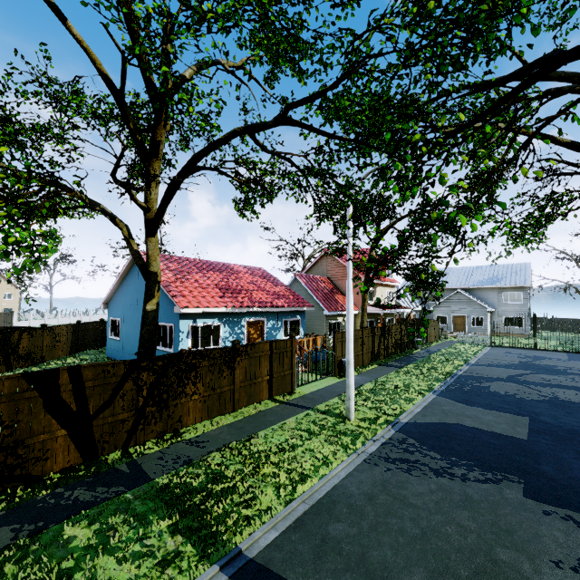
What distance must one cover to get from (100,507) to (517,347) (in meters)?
33.9

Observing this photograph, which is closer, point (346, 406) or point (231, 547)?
point (231, 547)

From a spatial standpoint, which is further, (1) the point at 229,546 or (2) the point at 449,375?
(2) the point at 449,375

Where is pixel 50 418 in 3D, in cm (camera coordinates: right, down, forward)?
(-556, 297, 673)

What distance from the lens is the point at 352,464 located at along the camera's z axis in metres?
7.61

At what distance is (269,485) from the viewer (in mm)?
6551

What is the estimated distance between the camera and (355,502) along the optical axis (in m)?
6.12

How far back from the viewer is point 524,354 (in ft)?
80.1

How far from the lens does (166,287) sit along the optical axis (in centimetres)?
1469

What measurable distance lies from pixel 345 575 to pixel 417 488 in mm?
2972

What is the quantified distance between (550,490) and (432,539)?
11.8 feet

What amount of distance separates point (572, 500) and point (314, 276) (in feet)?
74.7

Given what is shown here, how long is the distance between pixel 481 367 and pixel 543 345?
15028mm

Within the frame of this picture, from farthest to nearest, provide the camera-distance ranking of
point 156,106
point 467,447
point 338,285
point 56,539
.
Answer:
point 338,285, point 467,447, point 156,106, point 56,539

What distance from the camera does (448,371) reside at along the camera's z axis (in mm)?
18094

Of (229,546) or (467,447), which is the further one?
(467,447)

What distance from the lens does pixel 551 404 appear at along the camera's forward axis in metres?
12.2

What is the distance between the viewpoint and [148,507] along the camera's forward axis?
578 centimetres

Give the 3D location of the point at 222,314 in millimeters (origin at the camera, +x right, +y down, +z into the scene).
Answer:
(-3736, 1329, 16047)

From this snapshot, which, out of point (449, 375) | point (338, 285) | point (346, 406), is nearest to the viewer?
point (346, 406)

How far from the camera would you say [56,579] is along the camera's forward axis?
4.31 metres

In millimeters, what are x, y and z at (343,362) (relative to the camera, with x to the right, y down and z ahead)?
(2951, 4010, 16141)

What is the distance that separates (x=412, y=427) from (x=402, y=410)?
1.28 meters
